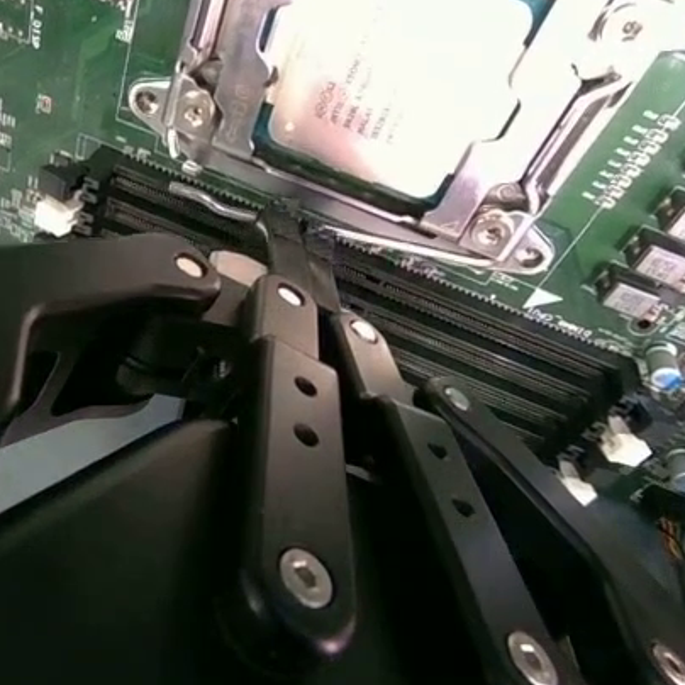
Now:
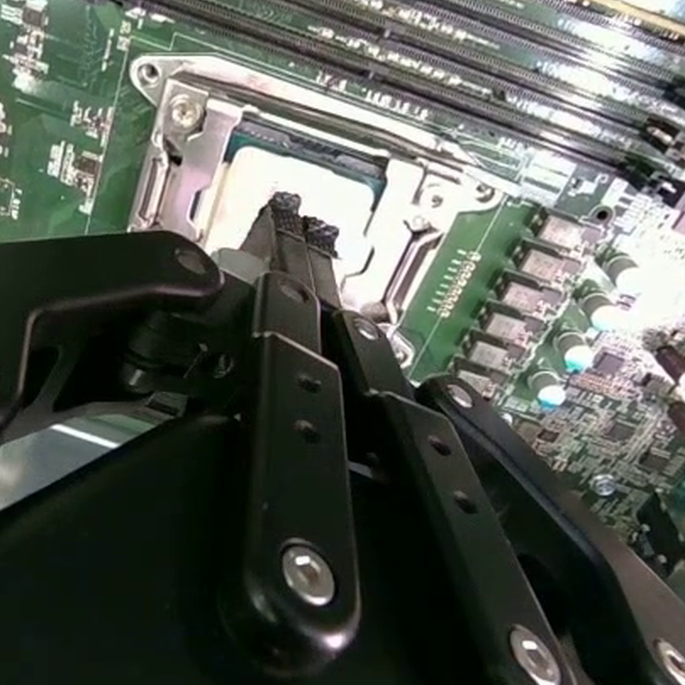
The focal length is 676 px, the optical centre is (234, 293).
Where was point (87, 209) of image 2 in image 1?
[126, 36]
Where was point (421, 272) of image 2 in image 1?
[584, 141]
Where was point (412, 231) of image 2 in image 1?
[582, 79]
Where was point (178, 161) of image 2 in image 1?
out of view
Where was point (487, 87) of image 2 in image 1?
out of view
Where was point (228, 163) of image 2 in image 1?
out of view
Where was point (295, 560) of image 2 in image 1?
on the gripper
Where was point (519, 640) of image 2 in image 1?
on the gripper
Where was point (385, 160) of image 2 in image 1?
out of view
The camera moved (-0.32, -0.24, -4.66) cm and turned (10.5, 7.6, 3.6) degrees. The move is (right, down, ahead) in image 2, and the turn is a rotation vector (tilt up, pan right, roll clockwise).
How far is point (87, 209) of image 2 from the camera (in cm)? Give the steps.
Same point in image 1: (126, 36)
Lens distortion: small
Without the rotation = (126, 36) rotated by (-10.5, -7.6, -3.6) degrees = (27, 174)
Disparity in x = 27 - 87 = -60 px
Pixels from centre = 27 - 234 = -207 px
Depth = (focal length * move right - pixels from centre * move ahead) / disparity = (676 * (-0.32) - (-207) * (-4.66)) / (-60) = (-216.32 - 964.62) / (-60) = -1180.94 / (-60) = 19.7 cm
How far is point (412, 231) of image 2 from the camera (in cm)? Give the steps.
Same point in image 1: (582, 79)
Lens distortion: small
Without the rotation = (582, 79) rotated by (-10.5, -7.6, -3.6) degrees = (455, 200)
Disparity in x = 455 - 412 = 43 px
Pixels from centre = 455 - 234 = 221 px
Depth = (focal length * move right - pixels from centre * move ahead) / disparity = (676 * (-0.32) - 221 * (-4.66)) / 43 = (-216.32 - (-1029.86)) / 43 = 813.54 / 43 = 18.9 cm
